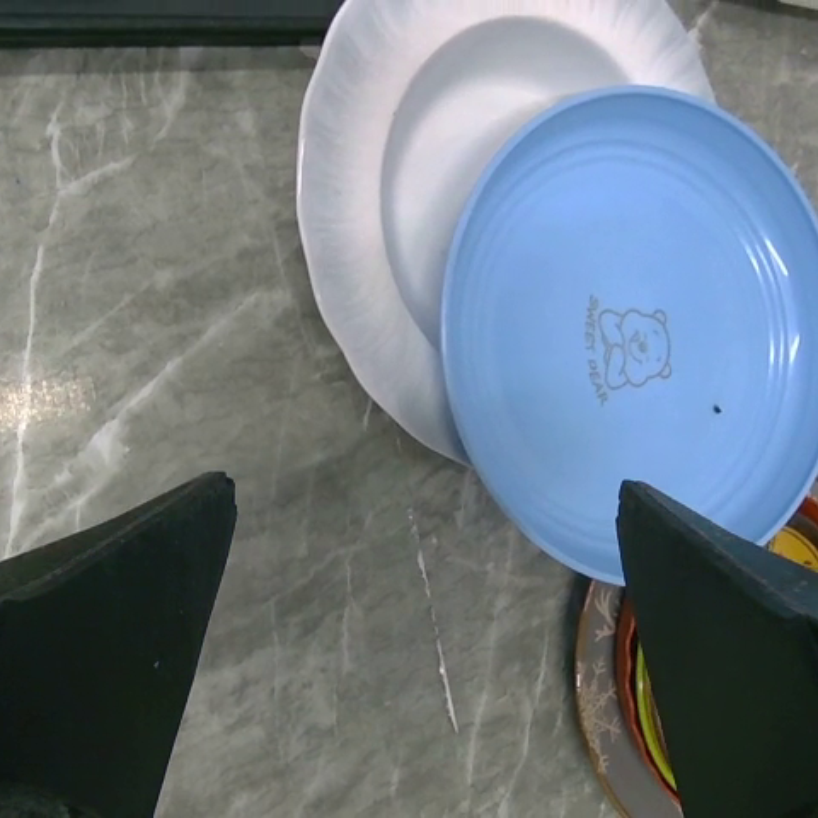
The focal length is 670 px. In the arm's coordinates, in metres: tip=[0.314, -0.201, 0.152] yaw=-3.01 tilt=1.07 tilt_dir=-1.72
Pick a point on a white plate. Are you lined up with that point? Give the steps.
White plate: pixel (425, 84)
Spot straight below the gripper: (285, 493)
Gap right in the picture ~ 0.027 m
Gap up in the picture ~ 0.147 m
Picture right, in the arm's axes = (cos(yaw), sin(yaw)) = (cos(-3.01), sin(-3.01)) = (-0.991, -0.131)
Picture up, in the arm's axes = (-sin(yaw), cos(yaw)) = (0.131, -0.991)
Move = gap right * picture right + gap up * picture up = 0.027 * (-0.991, -0.131) + 0.147 * (0.131, -0.991) = (-0.007, -0.149) m
New position = tip + move = (0.314, -0.201) + (-0.007, -0.149) = (0.307, -0.350) m
Length of the move = sqrt((-0.007)**2 + (-0.149)**2) = 0.149 m
Lined up (within 0.02 m)? 0.149 >= 0.02, so no
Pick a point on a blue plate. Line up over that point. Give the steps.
Blue plate: pixel (645, 305)
Spot straight below the gripper: (285, 493)
Gap right in the picture ~ 0.137 m
Gap up in the picture ~ 0.083 m
Picture right, in the arm's axes = (cos(yaw), sin(yaw)) = (cos(-3.01), sin(-3.01)) = (-0.991, -0.131)
Picture up, in the arm's axes = (-sin(yaw), cos(yaw)) = (0.131, -0.991)
Move = gap right * picture right + gap up * picture up = 0.137 * (-0.991, -0.131) + 0.083 * (0.131, -0.991) = (-0.125, -0.100) m
New position = tip + move = (0.314, -0.201) + (-0.125, -0.100) = (0.189, -0.301) m
Length of the move = sqrt((-0.125)**2 + (-0.100)**2) = 0.160 m
Already lined up (within 0.02 m)? 0.160 >= 0.02, so no
